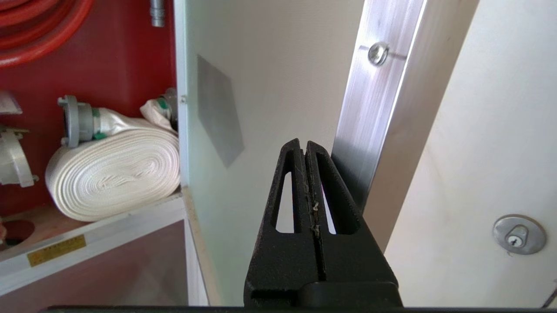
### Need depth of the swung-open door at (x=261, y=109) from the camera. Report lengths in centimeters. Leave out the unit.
39.5

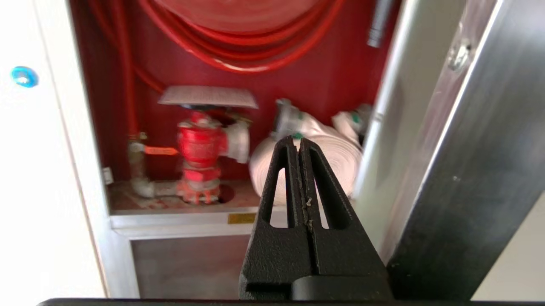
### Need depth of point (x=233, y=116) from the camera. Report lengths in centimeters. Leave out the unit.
70.0

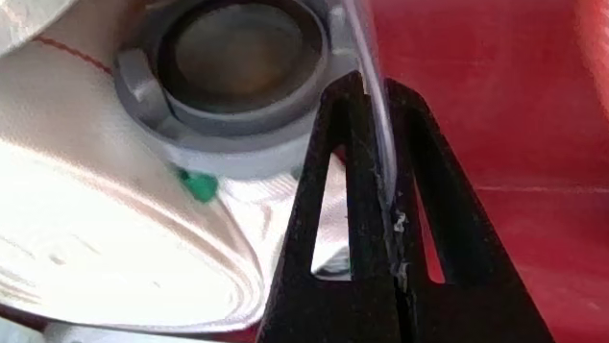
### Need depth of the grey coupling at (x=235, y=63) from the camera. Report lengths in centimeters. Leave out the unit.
25.9

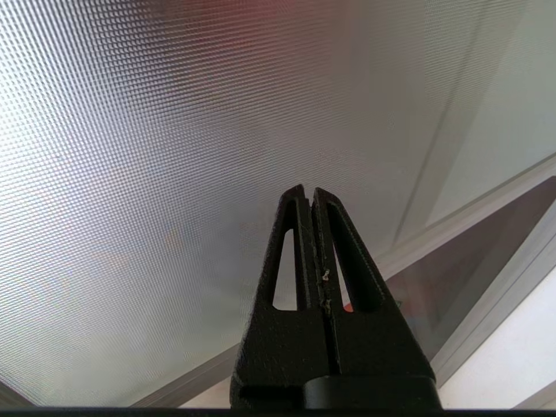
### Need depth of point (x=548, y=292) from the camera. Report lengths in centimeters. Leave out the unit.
60.6

